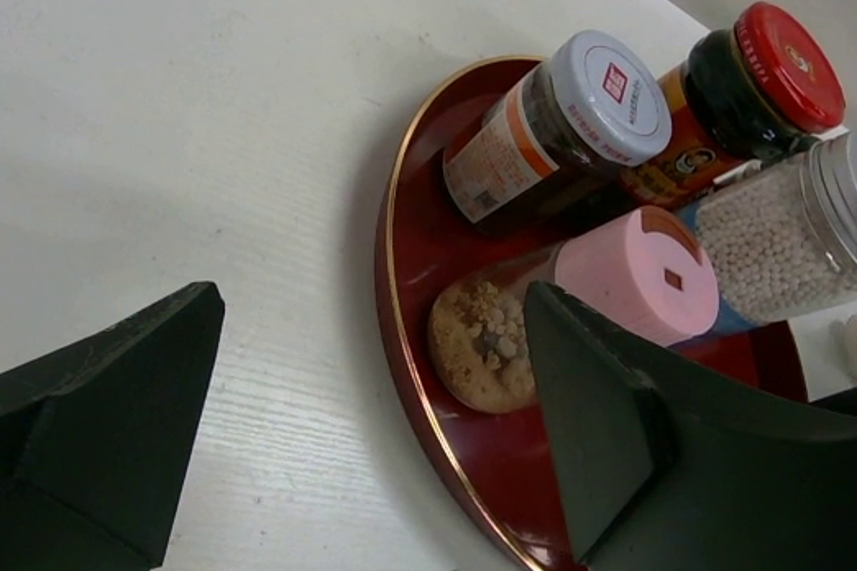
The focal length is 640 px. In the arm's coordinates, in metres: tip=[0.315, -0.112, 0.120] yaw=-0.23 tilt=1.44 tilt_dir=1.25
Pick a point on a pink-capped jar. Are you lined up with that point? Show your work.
Pink-capped jar: pixel (641, 266)
Where the gripper would land if lowered straight down: (215, 401)
Error right in the image ≈ 0.096 m
Error up in the image ≈ 0.031 m
Image right, in the arm's axes = (cos(yaw), sin(yaw)) = (cos(-0.23), sin(-0.23)) = (0.974, -0.228)
Image up, in the arm's axes = (-sin(yaw), cos(yaw)) = (0.228, 0.974)
Move = error right × image right + error up × image up = 0.096 × (0.974, -0.228) + 0.031 × (0.228, 0.974) = (0.101, 0.008) m
Target = tip + move = (0.315, -0.112) + (0.101, 0.008) = (0.416, -0.104) m
Length of the move = √(0.101² + 0.008²) = 0.101 m
Lined up (within 0.02 m)? 0.101 ≥ 0.02, so no
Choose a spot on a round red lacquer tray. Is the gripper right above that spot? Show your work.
Round red lacquer tray: pixel (491, 461)
Where the gripper would land if lowered straight down: (215, 401)
Error right in the image ≈ 0.121 m
Error up in the image ≈ -0.011 m
Image right, in the arm's axes = (cos(yaw), sin(yaw)) = (cos(-0.23), sin(-0.23)) = (0.974, -0.228)
Image up, in the arm's axes = (-sin(yaw), cos(yaw)) = (0.228, 0.974)
Move = error right × image right + error up × image up = 0.121 × (0.974, -0.228) + (-0.011) × (0.228, 0.974) = (0.115, -0.038) m
Target = tip + move = (0.315, -0.112) + (0.115, -0.038) = (0.430, -0.150) m
Length of the move = √(0.115² + (-0.038)²) = 0.121 m
Lined up (within 0.02 m)? 0.121 ≥ 0.02, so no
